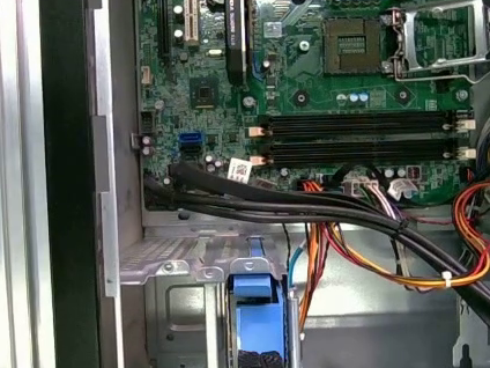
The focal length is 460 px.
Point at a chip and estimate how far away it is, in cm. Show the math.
Location: (350, 39)
Edge pixels: (324, 46), (379, 46)
Span in pixels = 379 − 324 = 55 px
True span ≈ 4.0 cm
Depth = focal length × true span ÷ span in pixels = 460 × 4.0 ÷ 55 = 33.5 cm
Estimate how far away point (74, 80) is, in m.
0.184
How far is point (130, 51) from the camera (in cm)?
32.2
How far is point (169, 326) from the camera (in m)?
0.359
